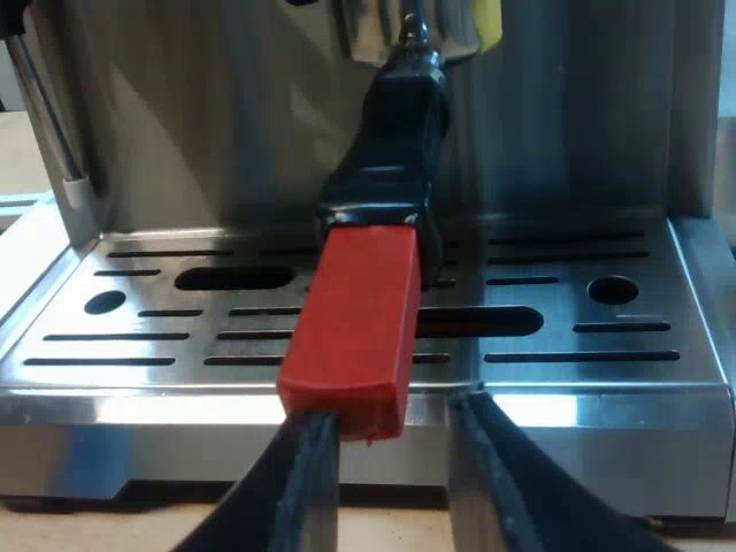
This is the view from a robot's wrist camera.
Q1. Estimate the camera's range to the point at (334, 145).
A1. Somewhere near 325 mm.

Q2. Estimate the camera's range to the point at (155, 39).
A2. Somewhere near 307 mm.

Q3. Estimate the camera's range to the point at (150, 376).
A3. Somewhere near 274 mm.

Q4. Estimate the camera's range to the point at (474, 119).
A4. Somewhere near 308 mm.

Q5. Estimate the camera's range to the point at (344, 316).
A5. Somewhere near 129 mm.

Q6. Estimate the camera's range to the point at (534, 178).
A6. Somewhere near 320 mm.

